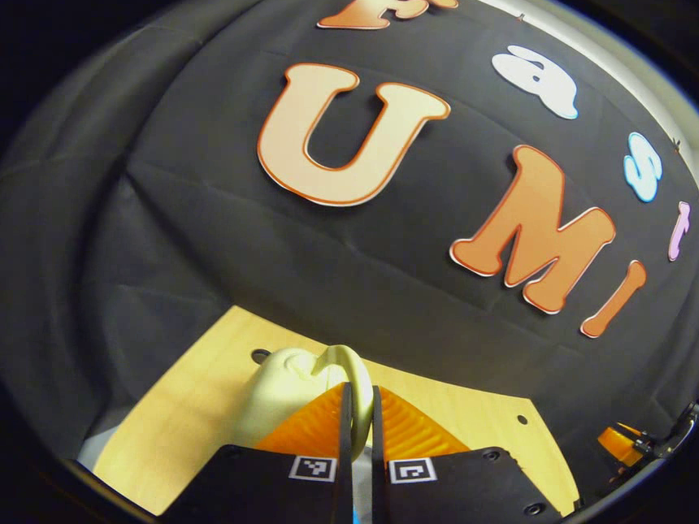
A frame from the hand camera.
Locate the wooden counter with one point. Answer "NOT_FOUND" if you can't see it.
(186, 417)
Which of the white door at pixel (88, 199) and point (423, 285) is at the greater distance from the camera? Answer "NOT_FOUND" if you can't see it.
NOT_FOUND
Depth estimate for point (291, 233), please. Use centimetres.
53.0 cm
